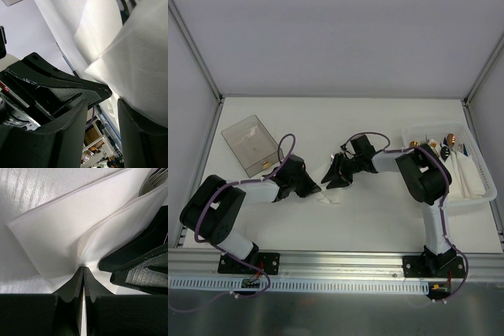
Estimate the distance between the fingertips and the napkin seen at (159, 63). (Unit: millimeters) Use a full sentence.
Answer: The straight-line distance between the gripper tips and the napkin seen at (159, 63) is 91 millimetres.
